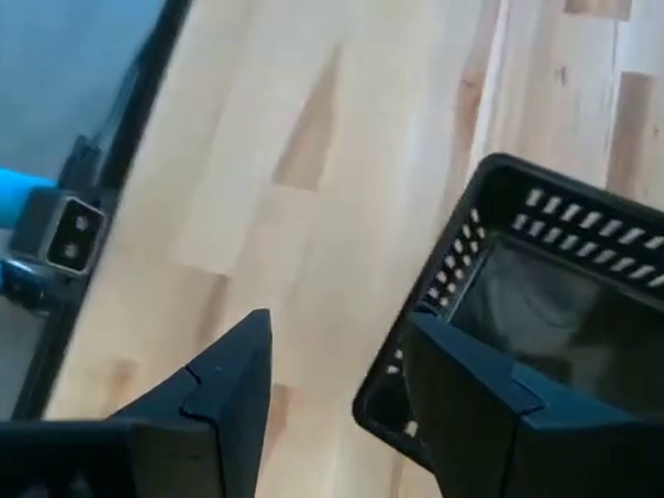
the black basket at (653, 257) L-R distance from jaws (centimetres; count right as positive): 19
the black basket at (653, 257) ahead of fingertips along the gripper's axis (centimetres): 13
